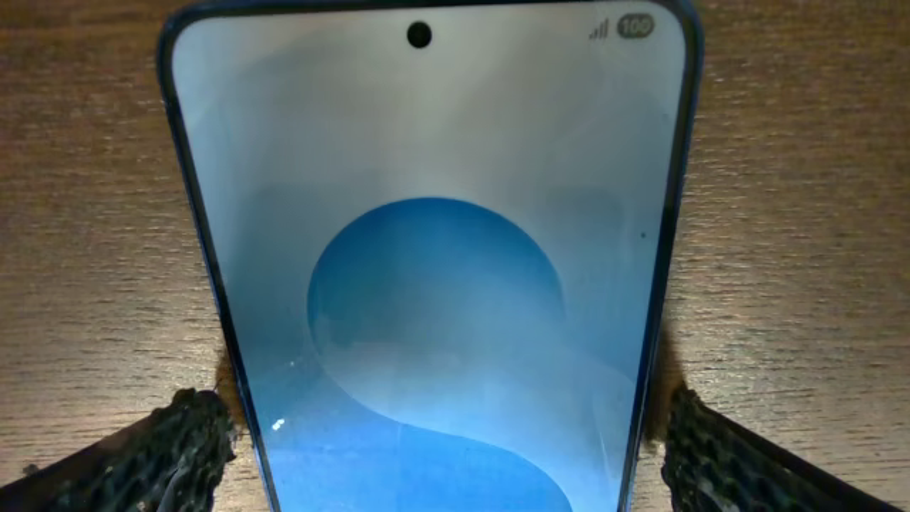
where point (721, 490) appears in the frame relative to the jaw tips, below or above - Below.
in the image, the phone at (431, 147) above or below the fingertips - Above.
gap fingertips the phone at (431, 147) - 6 cm.
